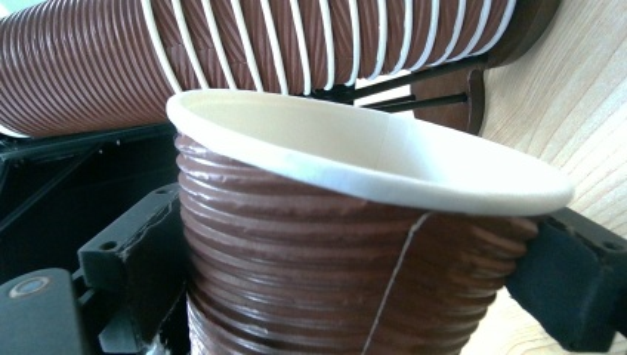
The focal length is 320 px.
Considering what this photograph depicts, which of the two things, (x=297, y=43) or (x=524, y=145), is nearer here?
(x=297, y=43)

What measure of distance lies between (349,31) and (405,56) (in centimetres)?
3.9

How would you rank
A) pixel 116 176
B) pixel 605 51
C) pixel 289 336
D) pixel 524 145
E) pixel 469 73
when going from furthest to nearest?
pixel 116 176 → pixel 469 73 → pixel 524 145 → pixel 605 51 → pixel 289 336

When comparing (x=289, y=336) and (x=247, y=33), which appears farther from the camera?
(x=247, y=33)

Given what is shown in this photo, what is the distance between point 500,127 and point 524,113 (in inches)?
0.99

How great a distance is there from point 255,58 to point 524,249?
142 millimetres

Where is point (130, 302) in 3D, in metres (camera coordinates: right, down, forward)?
(-0.035, 0.024, 0.062)

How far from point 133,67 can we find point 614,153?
0.236m

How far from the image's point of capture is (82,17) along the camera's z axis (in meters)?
0.157

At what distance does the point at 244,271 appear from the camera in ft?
0.196

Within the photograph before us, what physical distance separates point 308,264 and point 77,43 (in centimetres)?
17.4

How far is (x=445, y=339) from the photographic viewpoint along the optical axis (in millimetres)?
66

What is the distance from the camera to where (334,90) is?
206 millimetres

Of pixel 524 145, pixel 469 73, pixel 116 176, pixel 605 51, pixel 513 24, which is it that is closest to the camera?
pixel 605 51

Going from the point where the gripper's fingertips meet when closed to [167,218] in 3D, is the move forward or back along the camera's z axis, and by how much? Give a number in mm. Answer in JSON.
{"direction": "back", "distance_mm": 39}

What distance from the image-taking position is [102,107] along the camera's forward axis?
0.175 meters

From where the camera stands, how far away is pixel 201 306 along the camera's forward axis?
0.070 meters

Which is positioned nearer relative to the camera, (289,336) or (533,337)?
(289,336)

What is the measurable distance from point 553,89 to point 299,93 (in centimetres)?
14.2

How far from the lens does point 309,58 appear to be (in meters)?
0.170

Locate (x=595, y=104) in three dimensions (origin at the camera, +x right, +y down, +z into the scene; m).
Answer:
(0.137, -0.035, 0.155)

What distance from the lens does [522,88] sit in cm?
19.8

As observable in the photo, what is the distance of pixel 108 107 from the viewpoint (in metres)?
0.175

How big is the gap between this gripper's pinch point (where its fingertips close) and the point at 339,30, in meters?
0.095

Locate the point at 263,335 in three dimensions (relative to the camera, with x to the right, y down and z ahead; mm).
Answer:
(-9, 30, 62)

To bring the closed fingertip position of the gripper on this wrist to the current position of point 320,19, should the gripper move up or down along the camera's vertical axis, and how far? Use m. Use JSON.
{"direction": "up", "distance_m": 0.084}

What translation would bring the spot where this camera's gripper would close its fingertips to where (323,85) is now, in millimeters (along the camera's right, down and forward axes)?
(-3, -61, 77)
